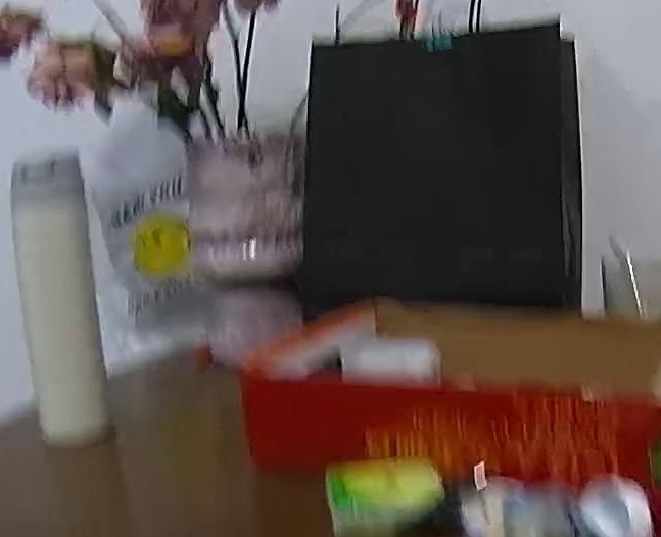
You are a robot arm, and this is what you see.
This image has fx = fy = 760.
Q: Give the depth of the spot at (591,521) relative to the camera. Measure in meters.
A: 0.317 meters
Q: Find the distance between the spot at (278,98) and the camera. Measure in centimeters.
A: 84.8 centimeters
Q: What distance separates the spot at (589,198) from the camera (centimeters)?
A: 70.9 centimeters
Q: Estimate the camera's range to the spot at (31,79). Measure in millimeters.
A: 688 millimeters
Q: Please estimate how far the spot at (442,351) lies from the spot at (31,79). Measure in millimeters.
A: 472 millimeters
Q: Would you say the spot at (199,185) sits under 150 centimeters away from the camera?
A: yes
